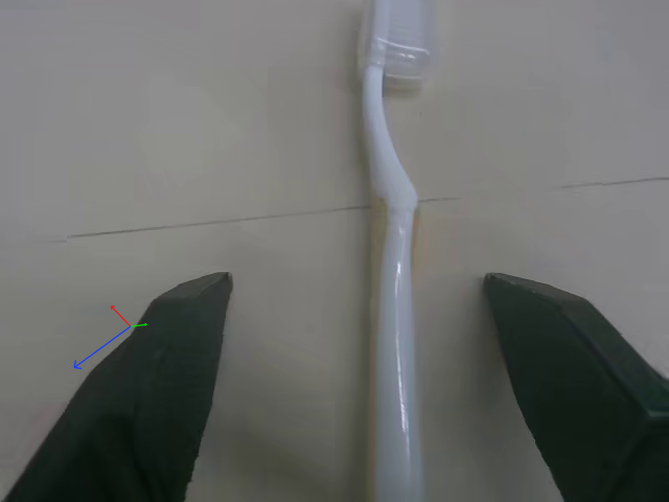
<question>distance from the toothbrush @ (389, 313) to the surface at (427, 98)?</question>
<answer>6.6cm</answer>
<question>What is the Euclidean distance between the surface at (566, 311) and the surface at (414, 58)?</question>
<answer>8.3cm</answer>
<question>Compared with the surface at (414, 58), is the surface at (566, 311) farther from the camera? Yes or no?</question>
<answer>no</answer>
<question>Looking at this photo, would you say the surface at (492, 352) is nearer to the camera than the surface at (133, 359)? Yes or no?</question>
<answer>no</answer>
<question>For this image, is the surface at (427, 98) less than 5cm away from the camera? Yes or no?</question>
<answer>no</answer>
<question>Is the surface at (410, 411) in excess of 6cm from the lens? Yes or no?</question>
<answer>yes</answer>
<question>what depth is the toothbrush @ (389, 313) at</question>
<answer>8.9cm</answer>
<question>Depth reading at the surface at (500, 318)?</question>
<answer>8.7cm</answer>
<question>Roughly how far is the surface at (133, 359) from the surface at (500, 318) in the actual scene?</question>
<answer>7.0cm</answer>
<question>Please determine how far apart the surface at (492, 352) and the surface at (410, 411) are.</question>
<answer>2.7cm</answer>
